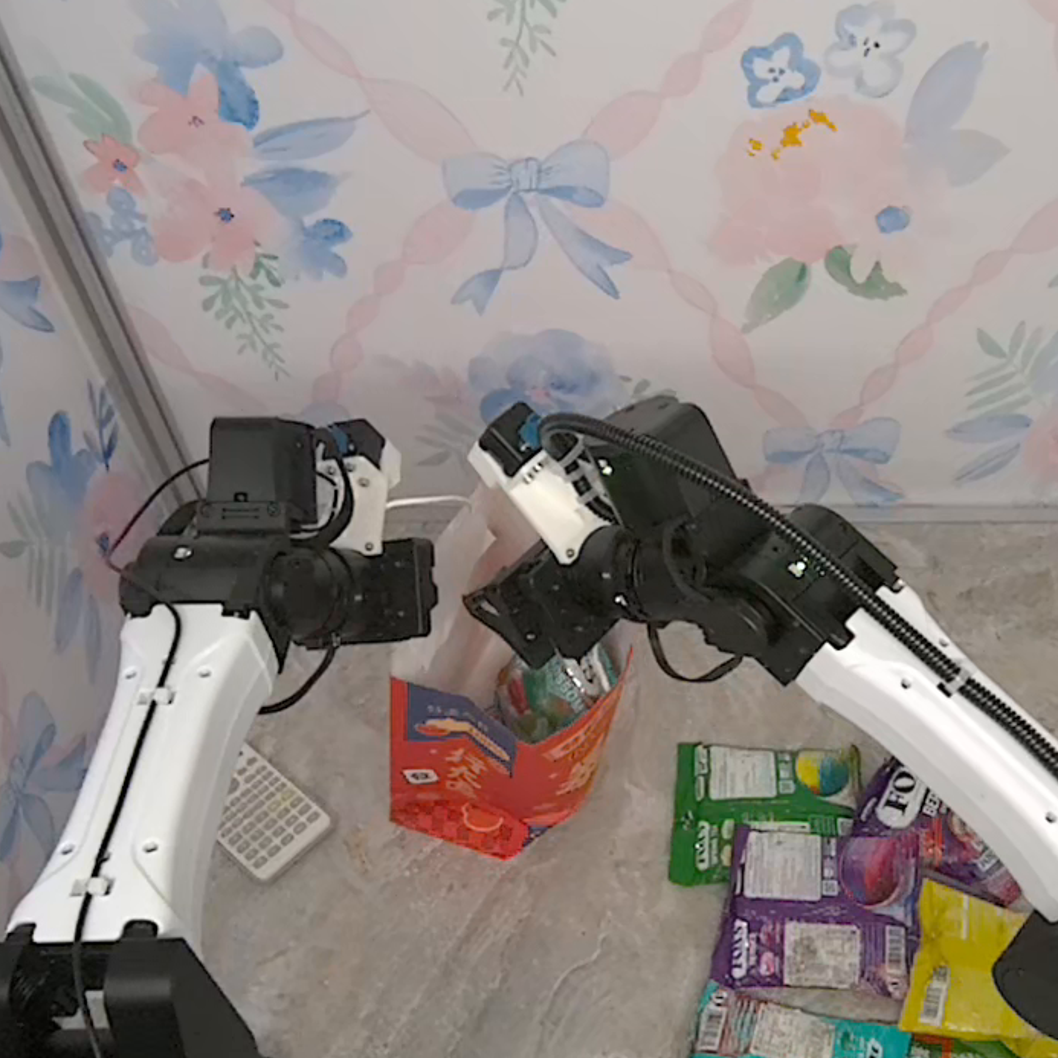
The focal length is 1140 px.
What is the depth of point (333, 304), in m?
1.069
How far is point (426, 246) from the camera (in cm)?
102.7
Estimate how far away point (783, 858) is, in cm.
93.1
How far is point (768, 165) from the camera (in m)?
0.973
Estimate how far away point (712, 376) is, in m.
1.141
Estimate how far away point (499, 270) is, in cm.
105.3
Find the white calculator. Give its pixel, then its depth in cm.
(269, 820), 98.0 cm
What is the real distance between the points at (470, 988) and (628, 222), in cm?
66.7
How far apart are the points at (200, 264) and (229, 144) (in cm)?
12.7
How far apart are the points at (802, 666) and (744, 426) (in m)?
0.618
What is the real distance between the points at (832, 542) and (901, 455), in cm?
67.0
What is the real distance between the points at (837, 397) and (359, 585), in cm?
61.4
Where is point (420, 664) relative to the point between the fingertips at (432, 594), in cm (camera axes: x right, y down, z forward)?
-0.4, 5.2, -2.2
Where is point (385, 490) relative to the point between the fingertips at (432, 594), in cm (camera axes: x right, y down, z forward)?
-1.3, -6.6, -8.5
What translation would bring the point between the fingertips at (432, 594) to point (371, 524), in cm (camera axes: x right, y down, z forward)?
-1.8, -4.2, -10.1
